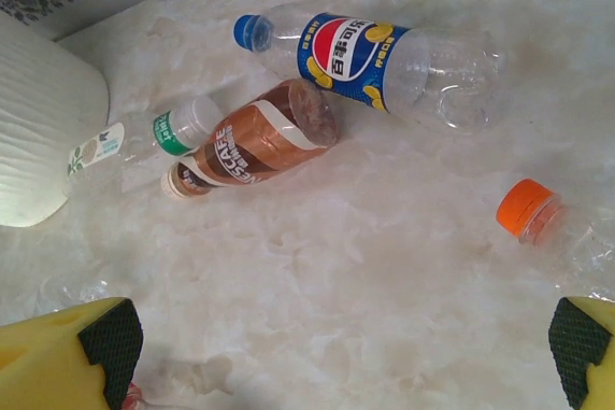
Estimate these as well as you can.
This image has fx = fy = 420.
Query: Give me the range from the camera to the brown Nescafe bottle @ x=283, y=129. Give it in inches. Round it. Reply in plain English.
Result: From the viewpoint of this photo, the brown Nescafe bottle @ x=283, y=129 is 11 inches away.
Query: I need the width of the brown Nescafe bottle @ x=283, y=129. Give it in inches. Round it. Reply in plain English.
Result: The real width of the brown Nescafe bottle @ x=283, y=129 is roughly 2 inches.
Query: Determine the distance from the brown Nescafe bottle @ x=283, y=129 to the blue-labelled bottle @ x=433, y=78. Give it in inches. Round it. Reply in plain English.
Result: The actual distance between the brown Nescafe bottle @ x=283, y=129 and the blue-labelled bottle @ x=433, y=78 is close to 4 inches.
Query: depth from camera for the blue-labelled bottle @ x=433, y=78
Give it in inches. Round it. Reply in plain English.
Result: The blue-labelled bottle @ x=433, y=78 has a depth from the camera of 10 inches.
